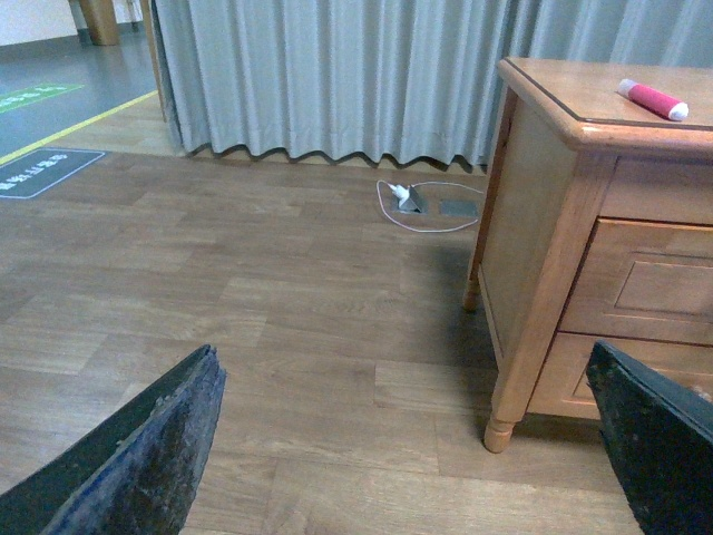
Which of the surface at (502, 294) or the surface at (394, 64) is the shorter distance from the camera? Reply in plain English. Of the two, the surface at (502, 294) and the surface at (394, 64), the one nearest the camera is the surface at (502, 294).
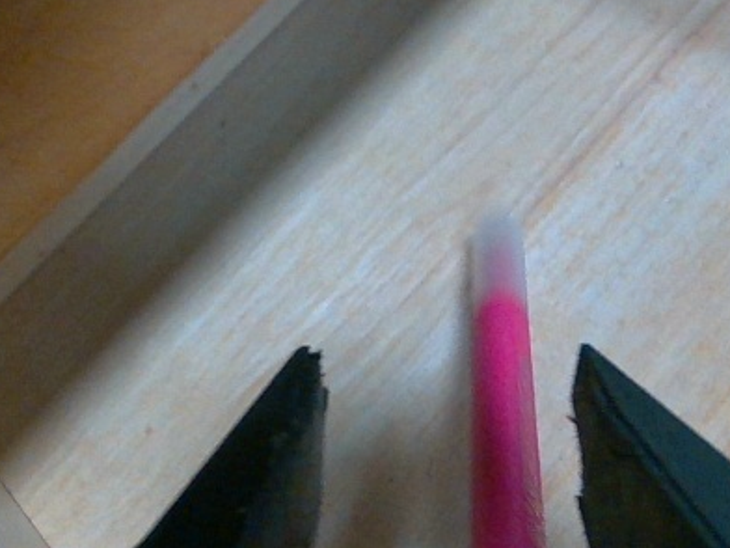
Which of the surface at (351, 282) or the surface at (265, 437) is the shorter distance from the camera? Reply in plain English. Of the two, the surface at (351, 282) and the surface at (265, 437), the one nearest the camera is the surface at (265, 437).
